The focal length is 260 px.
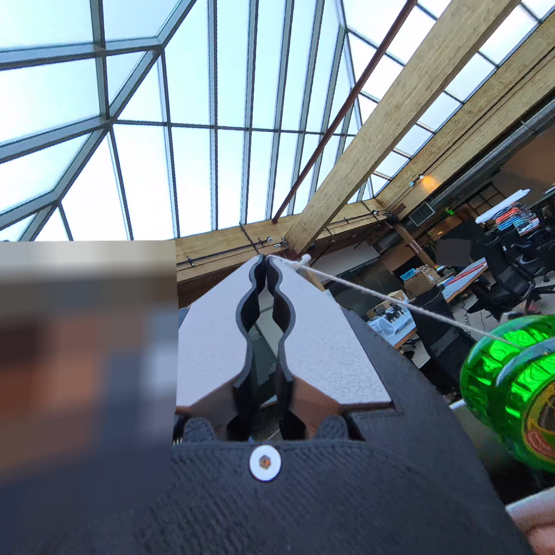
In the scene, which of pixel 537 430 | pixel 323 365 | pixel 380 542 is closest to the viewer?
pixel 380 542

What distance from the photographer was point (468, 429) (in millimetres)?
149

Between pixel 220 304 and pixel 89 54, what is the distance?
418.0 centimetres

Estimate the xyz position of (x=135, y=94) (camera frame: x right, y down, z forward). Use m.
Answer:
(-2.029, -2.585, 3.698)

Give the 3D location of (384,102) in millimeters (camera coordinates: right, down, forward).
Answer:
(1521, -2503, 3869)

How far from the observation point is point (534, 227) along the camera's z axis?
4.70 meters

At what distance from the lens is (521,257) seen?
3.44 meters

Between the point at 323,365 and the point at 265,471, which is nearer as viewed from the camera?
the point at 265,471

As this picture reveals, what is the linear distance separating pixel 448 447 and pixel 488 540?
1.5 cm

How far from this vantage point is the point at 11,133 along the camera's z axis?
2.77 m

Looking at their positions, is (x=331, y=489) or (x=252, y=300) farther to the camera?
(x=252, y=300)

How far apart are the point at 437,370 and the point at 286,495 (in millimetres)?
2382

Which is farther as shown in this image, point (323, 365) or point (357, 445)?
point (323, 365)

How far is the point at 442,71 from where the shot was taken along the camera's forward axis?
129.91 inches

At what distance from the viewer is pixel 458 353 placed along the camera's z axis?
201.3cm

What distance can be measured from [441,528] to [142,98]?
5013 millimetres

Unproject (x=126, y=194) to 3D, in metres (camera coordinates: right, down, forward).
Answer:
(-2.485, -1.350, 4.249)

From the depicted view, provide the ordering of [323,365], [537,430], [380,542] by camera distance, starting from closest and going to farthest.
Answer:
1. [380,542]
2. [323,365]
3. [537,430]

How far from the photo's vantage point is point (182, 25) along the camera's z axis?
12.320 ft

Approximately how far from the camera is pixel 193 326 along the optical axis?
0.09 meters

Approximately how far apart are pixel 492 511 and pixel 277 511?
0.04 m

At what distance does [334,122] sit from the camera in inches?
175.57

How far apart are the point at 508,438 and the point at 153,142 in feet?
16.75
